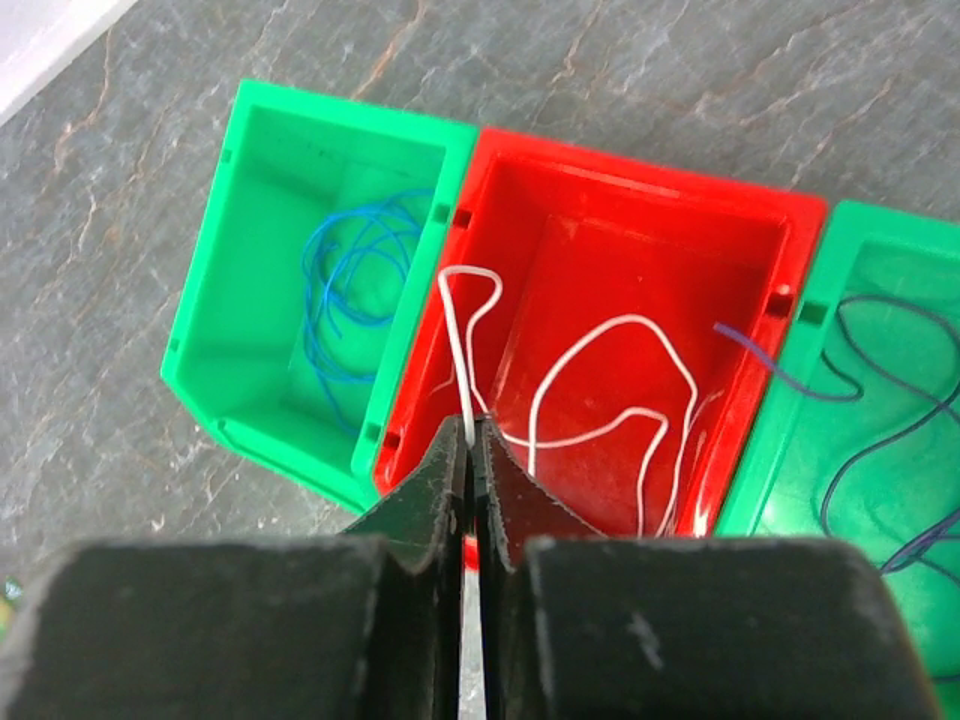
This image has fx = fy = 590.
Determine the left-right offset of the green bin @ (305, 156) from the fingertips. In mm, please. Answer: Left: 80 millimeters
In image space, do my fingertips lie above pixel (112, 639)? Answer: Yes
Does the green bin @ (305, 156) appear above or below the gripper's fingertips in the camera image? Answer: Above
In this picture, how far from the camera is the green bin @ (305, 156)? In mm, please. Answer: 287 millimeters
